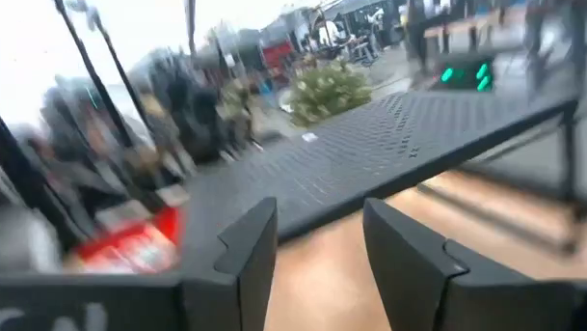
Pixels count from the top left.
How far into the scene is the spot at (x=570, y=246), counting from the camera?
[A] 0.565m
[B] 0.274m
[B] 0.274m
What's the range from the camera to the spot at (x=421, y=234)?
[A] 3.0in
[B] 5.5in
[A] 3.0in
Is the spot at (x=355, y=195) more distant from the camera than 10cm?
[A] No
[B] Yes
[B] Yes
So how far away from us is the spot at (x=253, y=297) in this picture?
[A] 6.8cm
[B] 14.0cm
[A] 6.8cm
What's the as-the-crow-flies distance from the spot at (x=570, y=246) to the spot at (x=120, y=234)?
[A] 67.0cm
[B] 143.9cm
[A] 67.0cm
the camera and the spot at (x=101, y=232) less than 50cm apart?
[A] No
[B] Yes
[A] No
